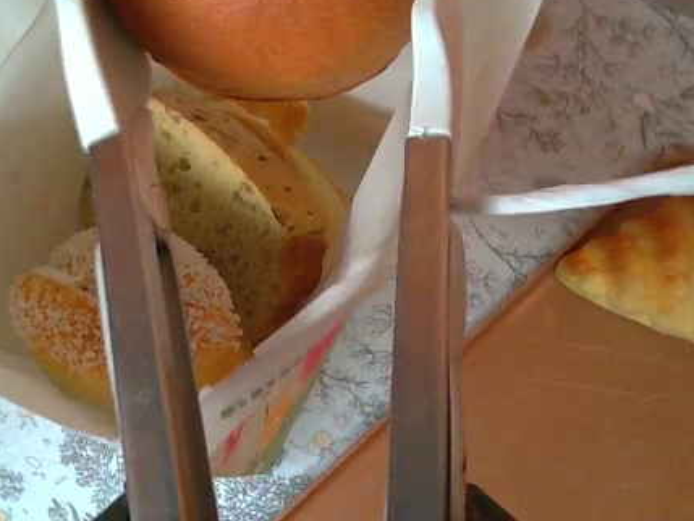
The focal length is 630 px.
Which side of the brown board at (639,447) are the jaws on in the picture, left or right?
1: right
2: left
2
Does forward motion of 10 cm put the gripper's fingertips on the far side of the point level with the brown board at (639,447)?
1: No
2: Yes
1
